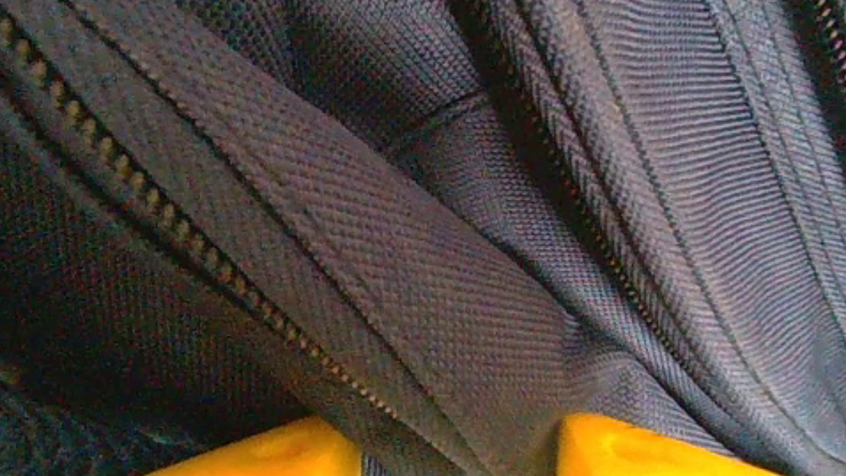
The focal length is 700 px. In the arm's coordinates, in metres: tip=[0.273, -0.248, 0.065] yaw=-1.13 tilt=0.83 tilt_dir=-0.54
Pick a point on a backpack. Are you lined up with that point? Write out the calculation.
Backpack: pixel (507, 114)
Spot straight below the gripper: (460, 444)
Offset right in the picture ≈ 0.002 m
Offset up in the picture ≈ 0.043 m
Picture right, in the arm's axes = (cos(yaw), sin(yaw)) = (cos(-1.13), sin(-1.13)) = (0.427, -0.904)
Picture up, in the arm's axes = (-sin(yaw), cos(yaw)) = (0.904, 0.427)
Move = offset right * picture right + offset up * picture up = 0.002 * (0.427, -0.904) + 0.043 * (0.904, 0.427) = (0.040, 0.017) m
Target = tip + move = (0.273, -0.248) + (0.040, 0.017) = (0.313, -0.231) m
Length of the move = sqrt(0.040^2 + 0.017^2) = 0.043 m
Lined up (within 0.02 m)? 0.043 >= 0.02, so no
